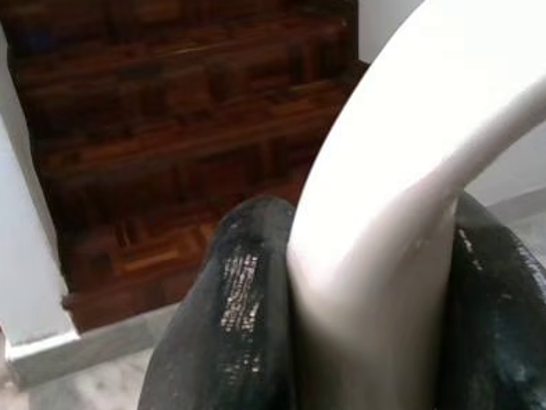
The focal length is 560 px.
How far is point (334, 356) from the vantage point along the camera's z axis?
66mm

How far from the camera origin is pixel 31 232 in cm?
104.8

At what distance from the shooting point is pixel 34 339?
1.153m

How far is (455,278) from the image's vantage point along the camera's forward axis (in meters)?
0.067

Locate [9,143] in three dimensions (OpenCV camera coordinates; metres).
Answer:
(-0.446, -0.103, 0.969)

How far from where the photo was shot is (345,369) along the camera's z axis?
0.218 ft

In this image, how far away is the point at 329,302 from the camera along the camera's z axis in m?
0.062

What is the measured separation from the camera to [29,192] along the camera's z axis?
101.5 cm

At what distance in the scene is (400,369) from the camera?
6.7 centimetres

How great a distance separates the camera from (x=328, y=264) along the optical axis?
6.1 centimetres
